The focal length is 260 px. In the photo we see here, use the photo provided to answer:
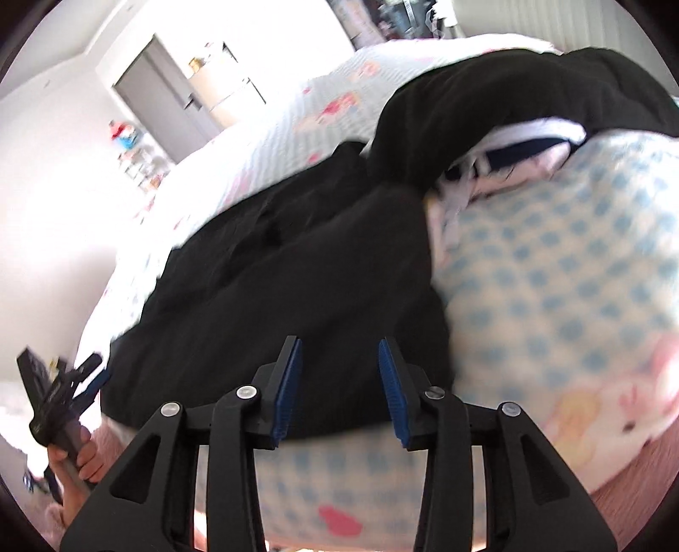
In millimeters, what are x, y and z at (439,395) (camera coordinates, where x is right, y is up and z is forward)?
(33, -37, 75)

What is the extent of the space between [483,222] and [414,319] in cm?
11.5

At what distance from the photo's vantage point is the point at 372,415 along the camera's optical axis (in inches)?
6.02

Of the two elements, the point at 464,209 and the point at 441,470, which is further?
the point at 464,209

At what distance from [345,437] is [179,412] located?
0.128 m

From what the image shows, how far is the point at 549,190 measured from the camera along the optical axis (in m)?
0.177

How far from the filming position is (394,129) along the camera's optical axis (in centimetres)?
23.8

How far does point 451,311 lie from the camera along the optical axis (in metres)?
0.171

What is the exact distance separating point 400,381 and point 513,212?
0.638ft

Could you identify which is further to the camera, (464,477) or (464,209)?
(464,209)

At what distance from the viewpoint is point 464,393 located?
0.135m

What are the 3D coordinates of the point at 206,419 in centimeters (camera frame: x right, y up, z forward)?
(-4.3, -4.6, 6.9)

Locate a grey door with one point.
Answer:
(166, 102)

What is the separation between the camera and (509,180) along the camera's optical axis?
0.658 ft

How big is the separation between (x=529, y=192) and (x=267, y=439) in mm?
271

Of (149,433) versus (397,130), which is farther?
(397,130)

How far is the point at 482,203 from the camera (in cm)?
21.3

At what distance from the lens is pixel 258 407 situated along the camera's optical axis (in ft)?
0.244
